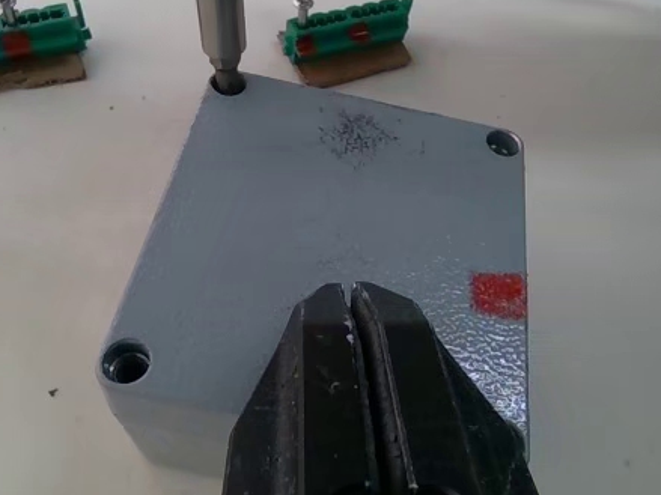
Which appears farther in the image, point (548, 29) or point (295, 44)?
point (548, 29)

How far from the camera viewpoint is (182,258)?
10.5 centimetres

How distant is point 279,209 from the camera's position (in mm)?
113

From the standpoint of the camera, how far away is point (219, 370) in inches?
3.79

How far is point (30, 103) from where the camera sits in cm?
18.3

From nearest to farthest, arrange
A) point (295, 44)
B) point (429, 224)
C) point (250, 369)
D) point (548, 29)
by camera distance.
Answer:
1. point (250, 369)
2. point (429, 224)
3. point (295, 44)
4. point (548, 29)

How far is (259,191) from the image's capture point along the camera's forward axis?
11.4 cm

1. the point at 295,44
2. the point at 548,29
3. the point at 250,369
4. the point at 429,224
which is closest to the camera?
the point at 250,369

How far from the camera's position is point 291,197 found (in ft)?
0.376

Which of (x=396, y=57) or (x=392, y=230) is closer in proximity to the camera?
(x=392, y=230)

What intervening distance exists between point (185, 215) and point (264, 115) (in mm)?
31

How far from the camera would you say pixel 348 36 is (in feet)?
0.680

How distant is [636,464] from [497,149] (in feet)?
0.298

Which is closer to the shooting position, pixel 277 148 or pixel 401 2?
pixel 277 148

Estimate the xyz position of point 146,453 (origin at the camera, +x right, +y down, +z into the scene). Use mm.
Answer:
(-40, 45, 127)

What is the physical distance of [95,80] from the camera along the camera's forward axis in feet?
0.631

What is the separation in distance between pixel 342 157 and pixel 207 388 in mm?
56

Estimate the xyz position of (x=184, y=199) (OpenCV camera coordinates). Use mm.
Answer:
(-27, -9, 110)

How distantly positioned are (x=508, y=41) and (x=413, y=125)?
5.10 inches

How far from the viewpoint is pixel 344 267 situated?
10.8cm

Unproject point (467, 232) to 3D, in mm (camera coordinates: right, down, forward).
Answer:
(27, -3, 120)

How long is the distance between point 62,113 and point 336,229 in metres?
0.118

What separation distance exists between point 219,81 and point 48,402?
0.281ft
